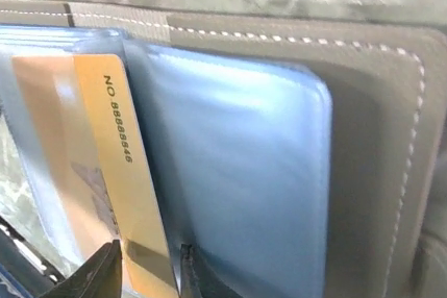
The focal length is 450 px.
[INFO] gripper approach distance the orange-gold card at column 128, row 166 (millimetres): 10
[INFO] lateral move to align with the orange-gold card at column 128, row 166 (millimetres; use signs: + is right): -5
[INFO] the open card holder at column 384, row 134 side relative to gripper (left/right): right
